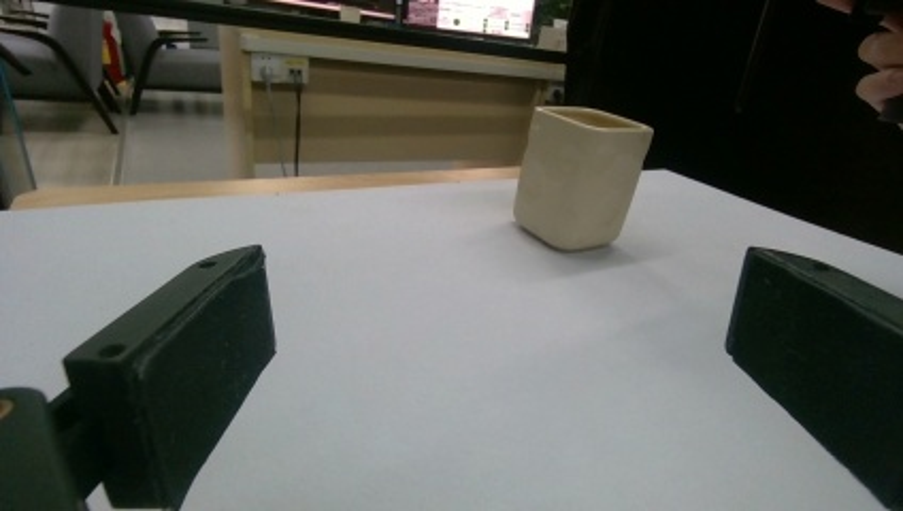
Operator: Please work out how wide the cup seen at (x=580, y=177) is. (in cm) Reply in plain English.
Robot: Close to 9.8 cm.
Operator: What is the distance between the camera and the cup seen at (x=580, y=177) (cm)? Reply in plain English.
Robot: Approximately 36.2 cm.
